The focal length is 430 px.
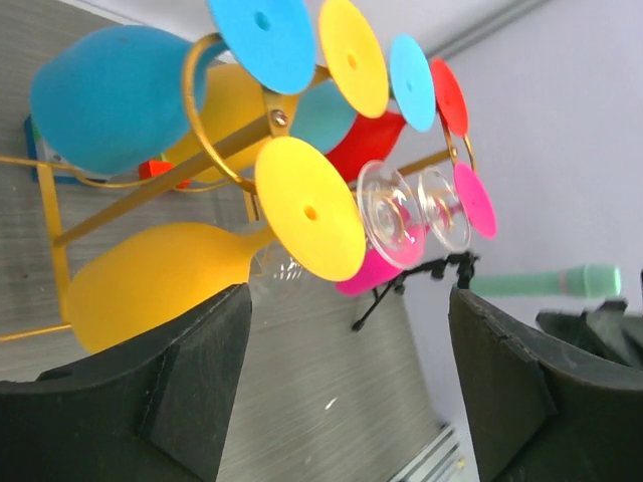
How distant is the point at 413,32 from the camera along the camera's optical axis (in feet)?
2.56

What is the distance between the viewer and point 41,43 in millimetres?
494

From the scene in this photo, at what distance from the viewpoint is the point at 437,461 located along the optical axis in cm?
80.7

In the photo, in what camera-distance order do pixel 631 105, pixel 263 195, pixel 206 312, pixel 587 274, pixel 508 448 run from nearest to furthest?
1. pixel 508 448
2. pixel 206 312
3. pixel 263 195
4. pixel 587 274
5. pixel 631 105

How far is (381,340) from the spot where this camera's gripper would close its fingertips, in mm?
670

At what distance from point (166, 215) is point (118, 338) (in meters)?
0.31

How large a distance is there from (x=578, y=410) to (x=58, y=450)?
0.07 metres

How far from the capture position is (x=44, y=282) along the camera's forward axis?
16.80 inches

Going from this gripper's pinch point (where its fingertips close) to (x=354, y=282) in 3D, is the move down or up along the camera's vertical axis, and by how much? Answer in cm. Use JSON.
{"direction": "down", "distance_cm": 2.4}

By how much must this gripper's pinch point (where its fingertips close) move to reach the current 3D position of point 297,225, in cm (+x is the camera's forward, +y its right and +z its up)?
(4.9, -1.9, 2.6)

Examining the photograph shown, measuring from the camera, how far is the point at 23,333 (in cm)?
40.0

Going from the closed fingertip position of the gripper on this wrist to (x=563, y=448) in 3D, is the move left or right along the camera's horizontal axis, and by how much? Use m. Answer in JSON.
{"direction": "right", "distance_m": 0.030}

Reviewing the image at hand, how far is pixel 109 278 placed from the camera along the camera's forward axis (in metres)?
0.25

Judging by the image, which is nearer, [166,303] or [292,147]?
[292,147]

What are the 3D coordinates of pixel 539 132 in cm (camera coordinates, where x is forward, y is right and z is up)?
(75.2, 39.3, 19.7)

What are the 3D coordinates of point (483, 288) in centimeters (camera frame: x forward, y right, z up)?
(64.4, 24.8, -7.3)

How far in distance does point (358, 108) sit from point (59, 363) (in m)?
0.36

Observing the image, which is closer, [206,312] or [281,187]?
[206,312]

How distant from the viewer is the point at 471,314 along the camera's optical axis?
11.8 cm

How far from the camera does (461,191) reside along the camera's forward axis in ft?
1.22

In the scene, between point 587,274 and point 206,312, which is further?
point 587,274

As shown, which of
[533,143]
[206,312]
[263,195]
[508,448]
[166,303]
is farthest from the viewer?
[533,143]

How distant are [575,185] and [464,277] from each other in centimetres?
27.1

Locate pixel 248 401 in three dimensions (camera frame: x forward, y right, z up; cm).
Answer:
(54.9, -9.0, -20.0)

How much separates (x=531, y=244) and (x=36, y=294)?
736 millimetres

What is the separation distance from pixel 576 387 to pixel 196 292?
203mm

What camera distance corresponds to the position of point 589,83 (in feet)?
2.29
